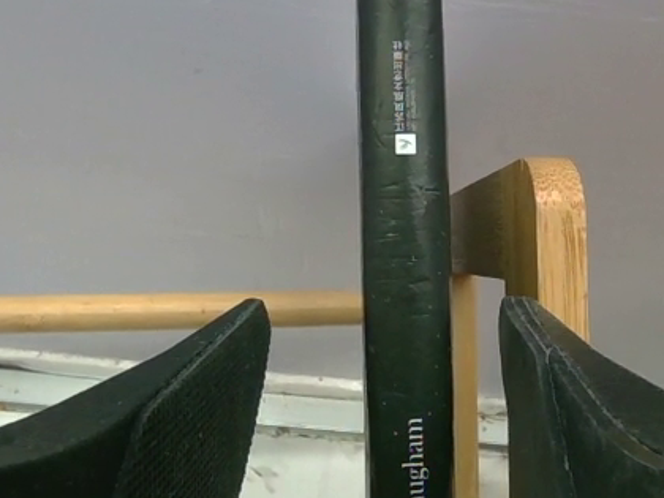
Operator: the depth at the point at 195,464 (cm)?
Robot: Depth: 10.1cm.
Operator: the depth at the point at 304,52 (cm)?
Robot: Depth: 25.8cm.
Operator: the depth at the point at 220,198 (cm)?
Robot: Depth: 31.7cm.
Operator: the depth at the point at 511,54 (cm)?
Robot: Depth: 24.5cm.
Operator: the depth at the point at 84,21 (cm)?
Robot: Depth: 26.3cm.
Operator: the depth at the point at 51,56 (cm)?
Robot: Depth: 27.6cm.
